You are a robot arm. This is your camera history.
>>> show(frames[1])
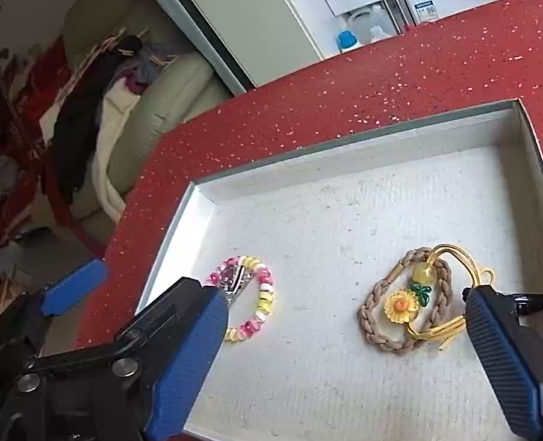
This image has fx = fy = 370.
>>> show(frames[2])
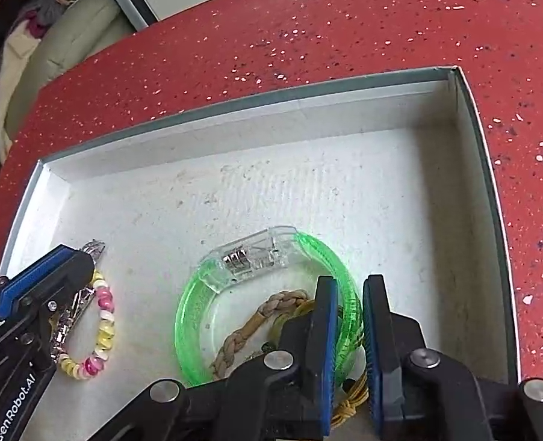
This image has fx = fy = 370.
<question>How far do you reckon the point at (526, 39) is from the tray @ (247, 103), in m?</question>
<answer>0.164</answer>
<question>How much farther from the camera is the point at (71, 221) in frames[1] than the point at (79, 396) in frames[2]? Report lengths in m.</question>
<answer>1.107</answer>
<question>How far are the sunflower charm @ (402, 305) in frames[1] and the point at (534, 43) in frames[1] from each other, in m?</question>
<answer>0.264</answer>
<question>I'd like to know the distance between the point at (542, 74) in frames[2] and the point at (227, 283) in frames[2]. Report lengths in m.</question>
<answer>0.190</answer>
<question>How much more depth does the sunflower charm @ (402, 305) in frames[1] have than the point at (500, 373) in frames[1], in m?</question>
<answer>0.105</answer>
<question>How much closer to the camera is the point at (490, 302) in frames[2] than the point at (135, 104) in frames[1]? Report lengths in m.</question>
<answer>0.985</answer>
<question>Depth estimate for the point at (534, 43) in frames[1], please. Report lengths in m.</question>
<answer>0.238</answer>
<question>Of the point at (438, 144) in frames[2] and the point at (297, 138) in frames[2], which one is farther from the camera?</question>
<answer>point at (297, 138) in frames[2]</answer>
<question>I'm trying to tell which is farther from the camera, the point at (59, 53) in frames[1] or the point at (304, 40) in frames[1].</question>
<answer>point at (59, 53) in frames[1]</answer>
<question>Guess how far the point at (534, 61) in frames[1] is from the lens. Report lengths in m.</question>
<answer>0.229</answer>
